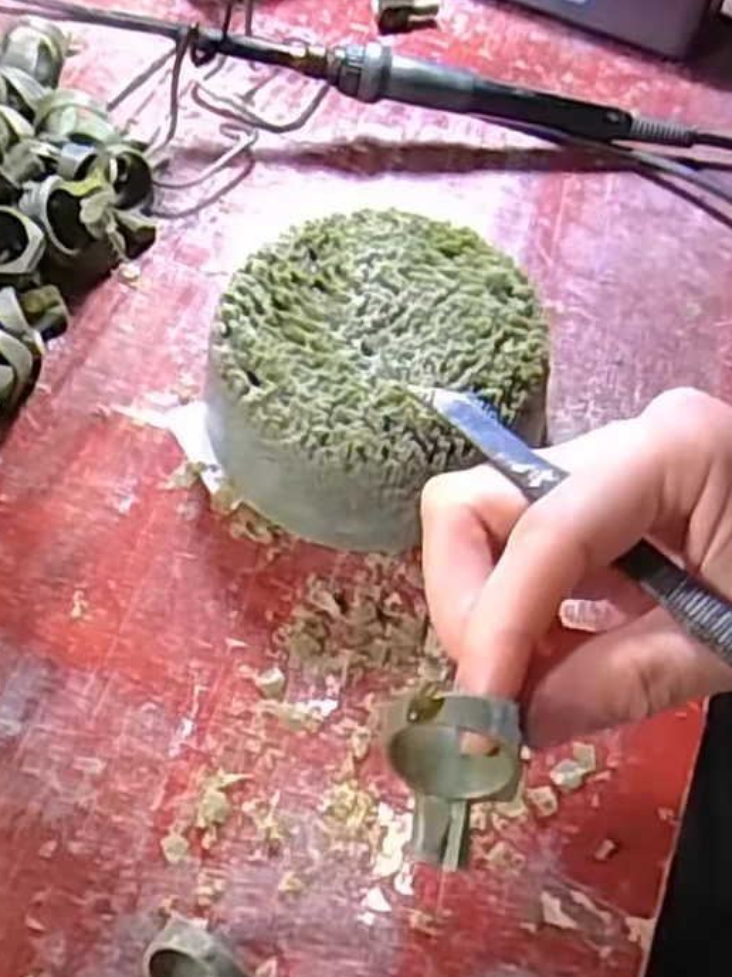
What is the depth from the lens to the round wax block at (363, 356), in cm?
30.6
